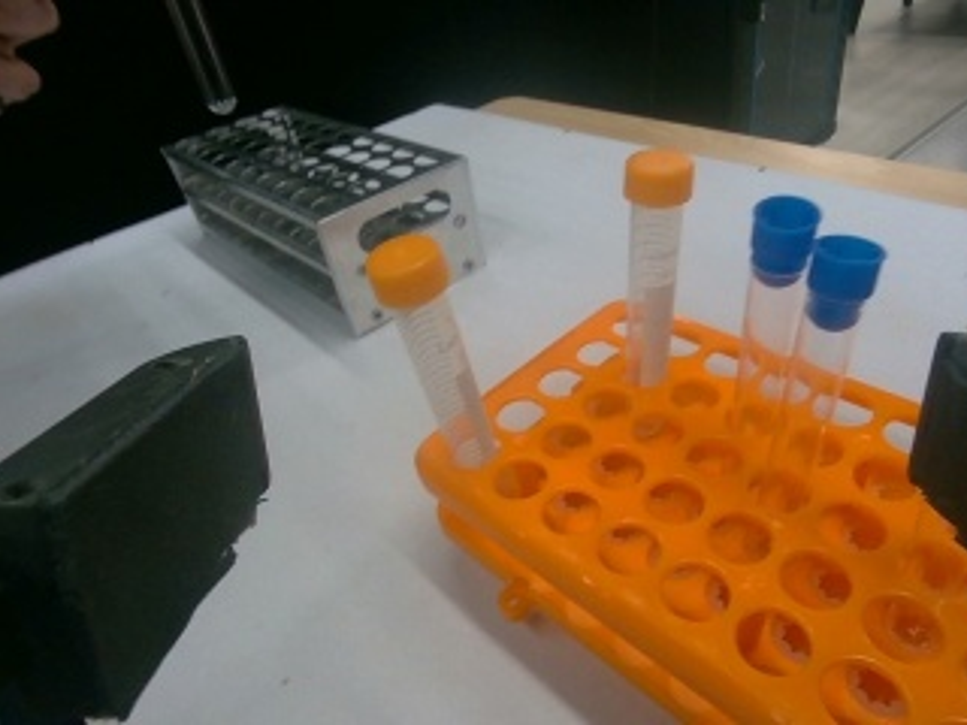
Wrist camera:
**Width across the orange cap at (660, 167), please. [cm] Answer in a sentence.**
In reality, the orange cap at (660, 167) is 1.9 cm wide.

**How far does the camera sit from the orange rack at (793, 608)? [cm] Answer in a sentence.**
The orange rack at (793, 608) lies at roughly 16.8 cm from the camera.

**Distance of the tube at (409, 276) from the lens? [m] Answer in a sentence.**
In camera coordinates, the tube at (409, 276) has a depth of 0.169 m.

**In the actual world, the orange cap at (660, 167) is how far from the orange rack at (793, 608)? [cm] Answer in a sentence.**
The distance separating the orange cap at (660, 167) and the orange rack at (793, 608) is roughly 12.8 cm.

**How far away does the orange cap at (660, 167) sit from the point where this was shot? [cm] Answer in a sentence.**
The distance between the lens and the orange cap at (660, 167) is 19.6 cm.

